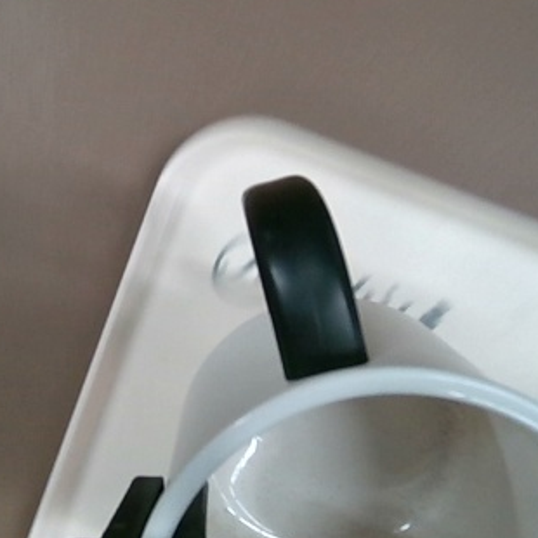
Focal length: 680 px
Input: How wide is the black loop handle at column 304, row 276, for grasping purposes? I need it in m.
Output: 0.014 metres
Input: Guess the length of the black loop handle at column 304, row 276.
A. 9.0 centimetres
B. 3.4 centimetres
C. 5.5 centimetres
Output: B. 3.4 centimetres
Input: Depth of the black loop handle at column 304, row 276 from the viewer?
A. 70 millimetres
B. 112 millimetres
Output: B. 112 millimetres
